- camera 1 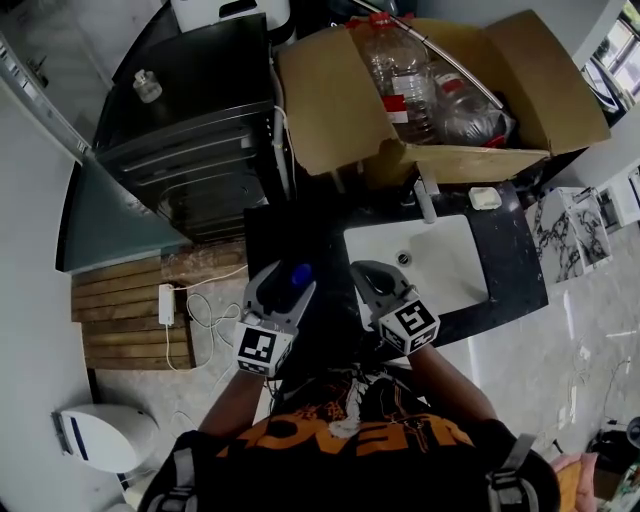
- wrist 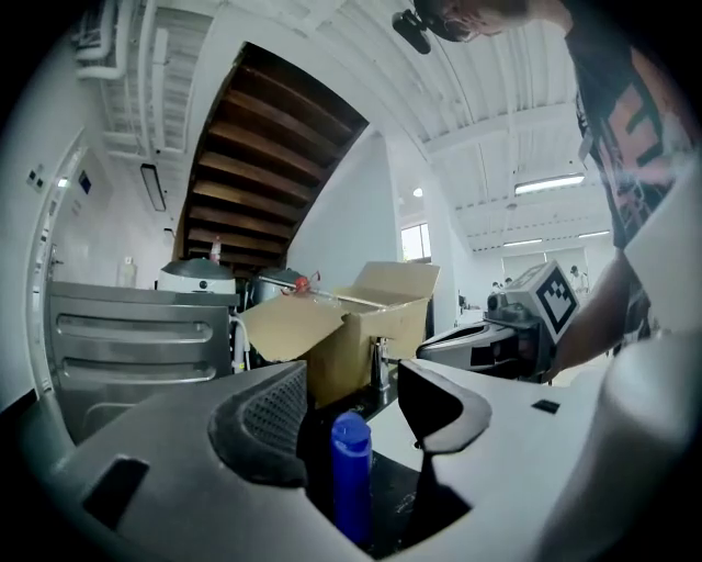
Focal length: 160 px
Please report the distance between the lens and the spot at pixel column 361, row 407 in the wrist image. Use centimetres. 37.4 cm
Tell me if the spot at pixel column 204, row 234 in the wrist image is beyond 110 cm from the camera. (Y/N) Y
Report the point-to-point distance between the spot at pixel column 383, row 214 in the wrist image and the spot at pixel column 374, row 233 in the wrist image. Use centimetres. 16.5 cm
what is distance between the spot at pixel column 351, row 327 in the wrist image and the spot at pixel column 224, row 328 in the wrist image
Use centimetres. 34.3 cm
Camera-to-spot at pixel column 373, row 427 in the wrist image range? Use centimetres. 30.5 cm
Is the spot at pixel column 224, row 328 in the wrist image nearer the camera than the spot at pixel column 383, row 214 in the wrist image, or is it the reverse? the spot at pixel column 224, row 328 in the wrist image
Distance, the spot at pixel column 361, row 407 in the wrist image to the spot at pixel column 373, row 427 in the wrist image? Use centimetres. 7.3 cm
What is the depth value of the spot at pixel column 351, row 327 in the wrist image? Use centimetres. 48.7 cm
